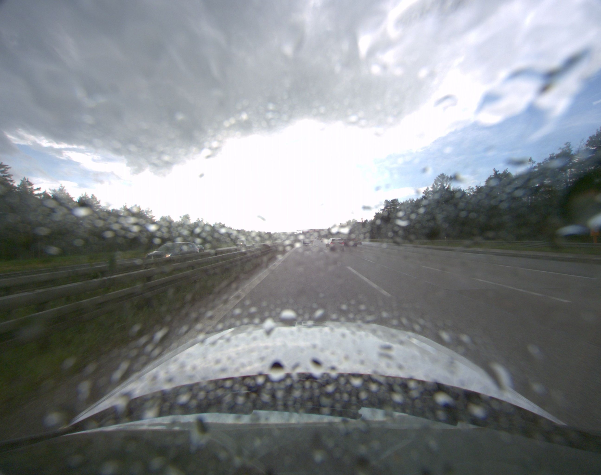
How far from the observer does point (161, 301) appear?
4.84m

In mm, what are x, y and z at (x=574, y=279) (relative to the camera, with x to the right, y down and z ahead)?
(8314, 1320, 6921)

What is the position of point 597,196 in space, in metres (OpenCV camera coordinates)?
(30.85, -4.09, 23.72)

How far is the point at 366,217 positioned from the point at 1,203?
57.0 metres

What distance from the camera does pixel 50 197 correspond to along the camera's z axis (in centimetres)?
4248

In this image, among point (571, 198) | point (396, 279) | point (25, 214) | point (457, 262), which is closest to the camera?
point (396, 279)

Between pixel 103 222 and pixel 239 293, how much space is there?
6262 centimetres

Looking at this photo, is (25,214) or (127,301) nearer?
(127,301)

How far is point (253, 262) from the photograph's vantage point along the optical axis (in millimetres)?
12332

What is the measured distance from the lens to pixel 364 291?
616 cm

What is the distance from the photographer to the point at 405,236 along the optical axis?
73939 mm

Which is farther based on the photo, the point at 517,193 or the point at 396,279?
the point at 517,193

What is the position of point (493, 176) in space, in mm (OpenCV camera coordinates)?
(38265, -12030, 45612)

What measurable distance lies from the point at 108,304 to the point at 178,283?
85.3 inches

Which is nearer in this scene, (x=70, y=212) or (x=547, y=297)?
(x=547, y=297)

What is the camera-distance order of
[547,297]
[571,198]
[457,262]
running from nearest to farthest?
[547,297]
[457,262]
[571,198]

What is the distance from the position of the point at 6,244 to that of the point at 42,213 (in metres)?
6.55

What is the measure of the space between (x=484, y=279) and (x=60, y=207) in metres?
65.8

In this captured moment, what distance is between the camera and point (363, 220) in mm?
35945

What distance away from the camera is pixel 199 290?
5.86 m

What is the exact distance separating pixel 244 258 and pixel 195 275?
5258 millimetres

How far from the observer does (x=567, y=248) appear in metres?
17.8

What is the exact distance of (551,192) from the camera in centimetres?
3299
